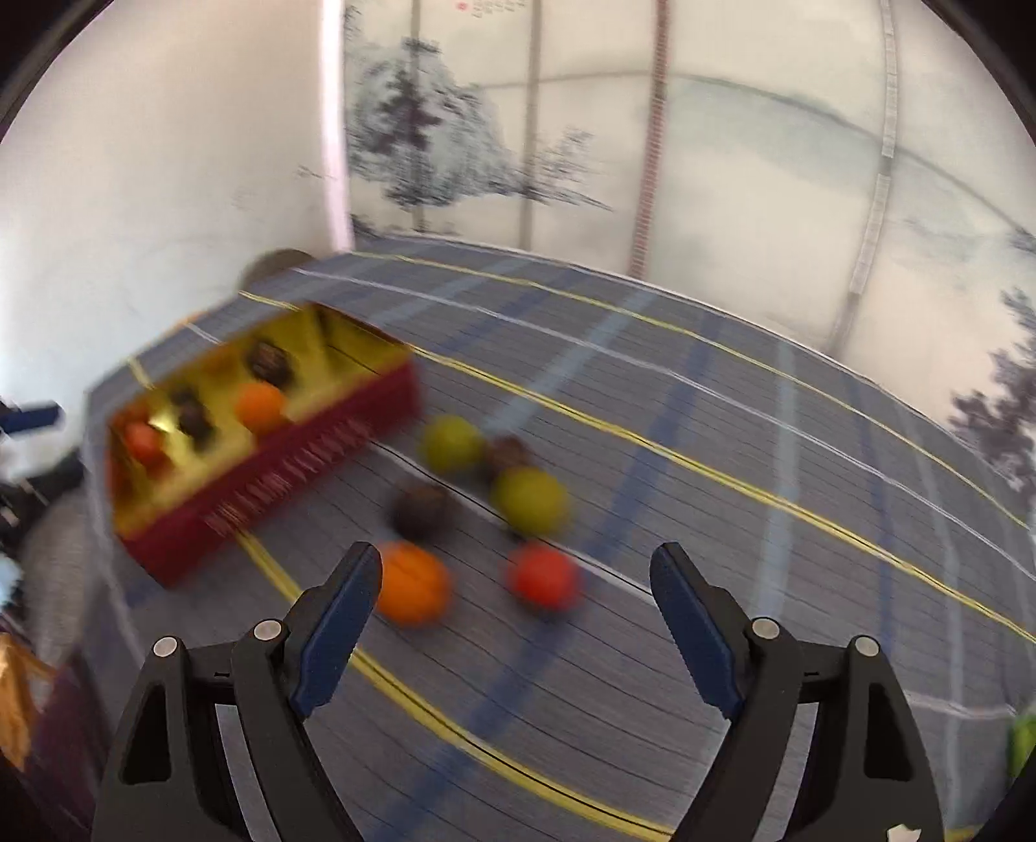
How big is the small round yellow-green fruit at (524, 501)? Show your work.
True span ≈ 4.1 cm
Edge pixels: (493, 501), (570, 501)
Span in the image = 570 − 493 = 77 px
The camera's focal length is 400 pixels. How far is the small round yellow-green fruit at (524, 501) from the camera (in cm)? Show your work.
Depth = focal length × true span / span in the image = 400 × 4.1 / 77 = 21.3 cm
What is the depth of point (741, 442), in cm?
28.3
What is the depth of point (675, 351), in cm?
38.7
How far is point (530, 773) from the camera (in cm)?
12.2
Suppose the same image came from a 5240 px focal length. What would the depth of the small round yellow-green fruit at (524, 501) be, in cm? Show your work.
Depth = focal length × true span / span in the image = 5240 × 4.1 / 77 = 279.0 cm
